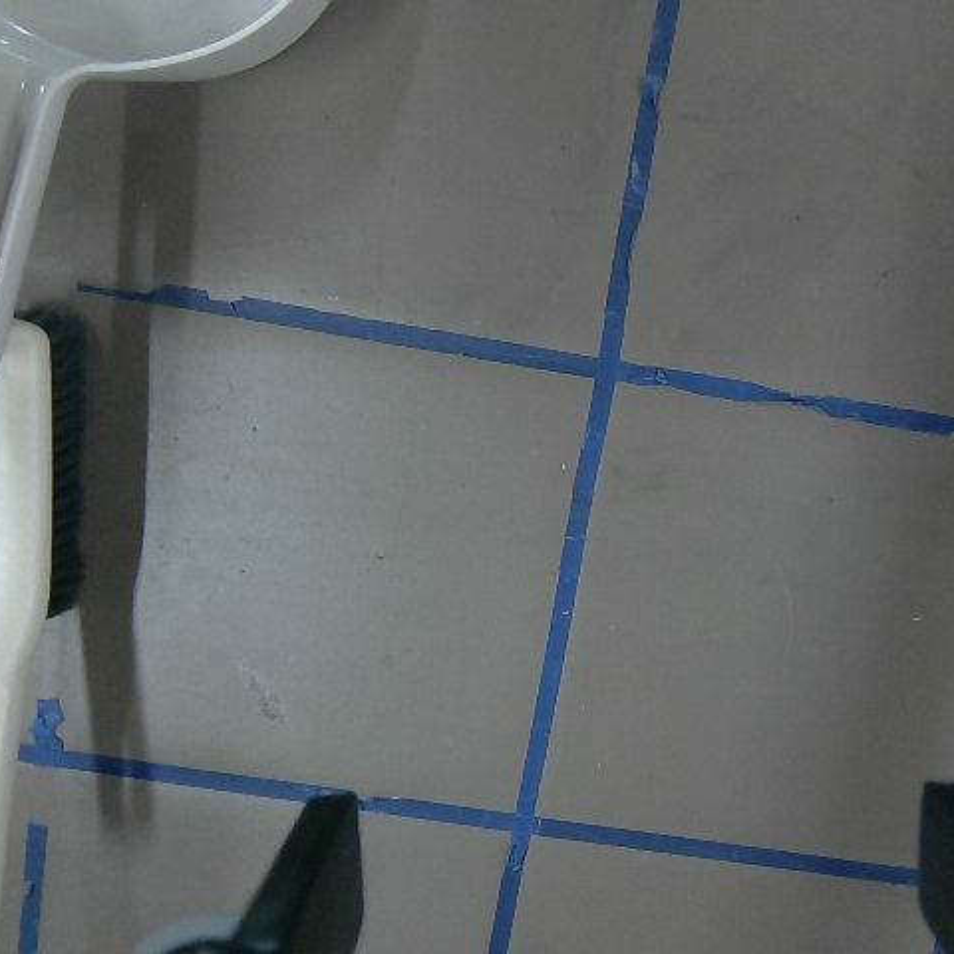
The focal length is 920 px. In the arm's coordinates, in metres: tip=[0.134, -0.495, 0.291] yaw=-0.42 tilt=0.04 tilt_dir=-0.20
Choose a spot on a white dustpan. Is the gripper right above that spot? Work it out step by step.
White dustpan: pixel (32, 48)
Spot straight below the gripper: (568, 531)
Offset right in the picture ≈ -0.223 m
Offset up in the picture ≈ 0.220 m
Picture right, in the arm's axes = (cos(yaw), sin(yaw)) = (cos(-0.42), sin(-0.42)) = (0.913, -0.408)
Picture up, in the arm's axes = (-sin(yaw), cos(yaw)) = (0.408, 0.913)
Move = offset right × picture right + offset up × picture up = -0.223 × (0.913, -0.408) + 0.220 × (0.408, 0.913) = (-0.114, 0.292) m
New position = tip + move = (0.134, -0.495) + (-0.114, 0.292) = (0.020, -0.203) m
Length of the move = √((-0.114)² + 0.292²) = 0.313 m
Lined up (within 0.02 m)? 0.313 ≥ 0.02, so no
